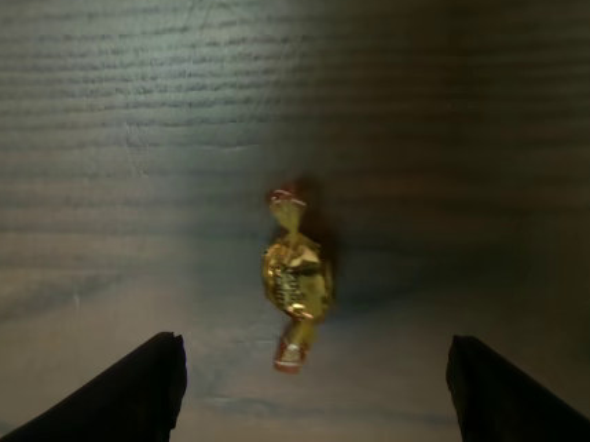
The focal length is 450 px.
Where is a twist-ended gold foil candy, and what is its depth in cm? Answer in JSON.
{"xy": [299, 278], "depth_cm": 13.4}
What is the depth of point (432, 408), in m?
0.16
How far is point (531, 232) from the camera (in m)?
0.14
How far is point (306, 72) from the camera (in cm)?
12.8
